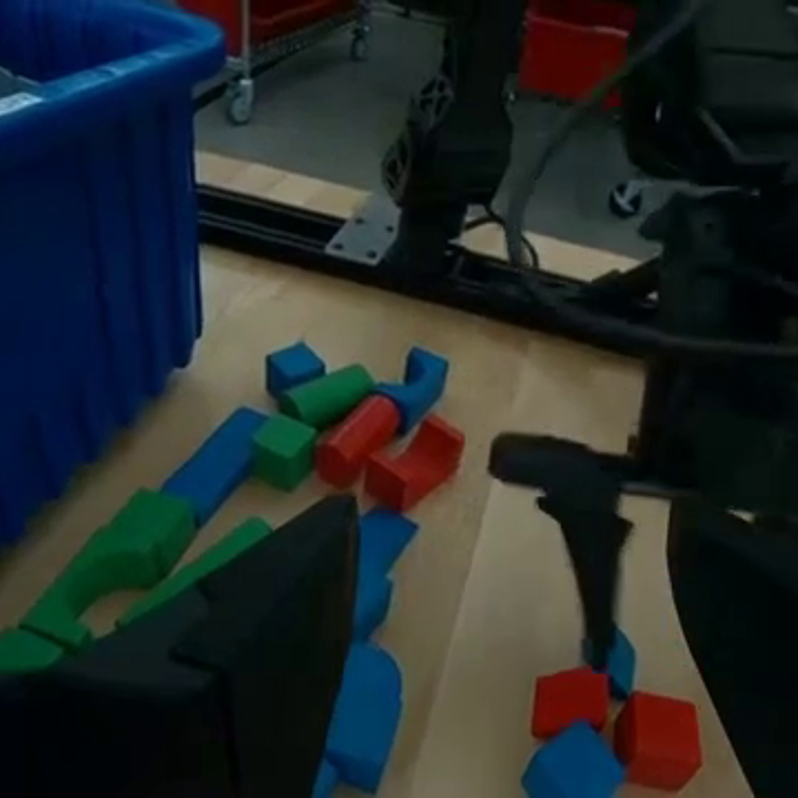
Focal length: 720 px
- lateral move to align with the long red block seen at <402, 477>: 42 mm left
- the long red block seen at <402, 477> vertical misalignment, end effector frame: 129 mm down
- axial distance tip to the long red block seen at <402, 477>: 286 mm
